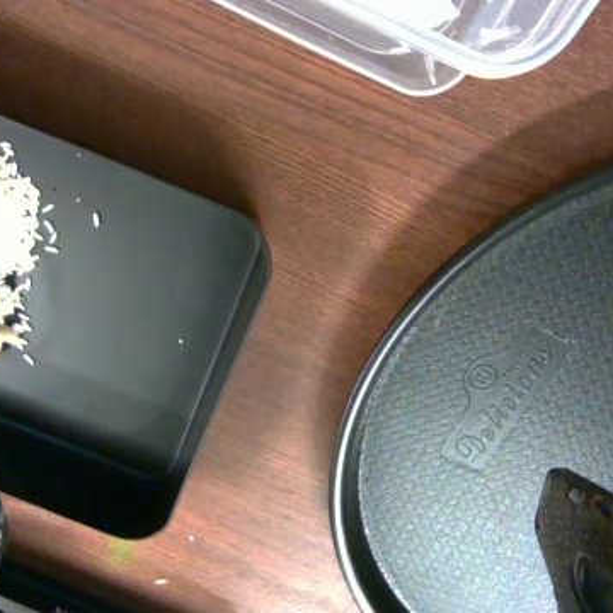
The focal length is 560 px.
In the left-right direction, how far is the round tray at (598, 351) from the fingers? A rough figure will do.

Laterally, the round tray at (598, 351) lies away from the gripper tips by 16 centimetres right.

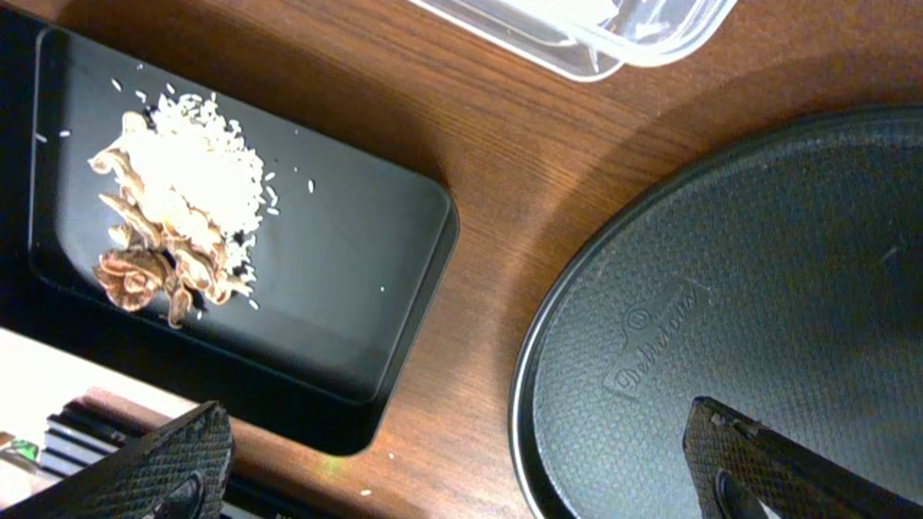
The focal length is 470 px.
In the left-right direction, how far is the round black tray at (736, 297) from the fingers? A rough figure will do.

Laterally, the round black tray at (736, 297) lies away from the gripper tips by 16 centimetres right.

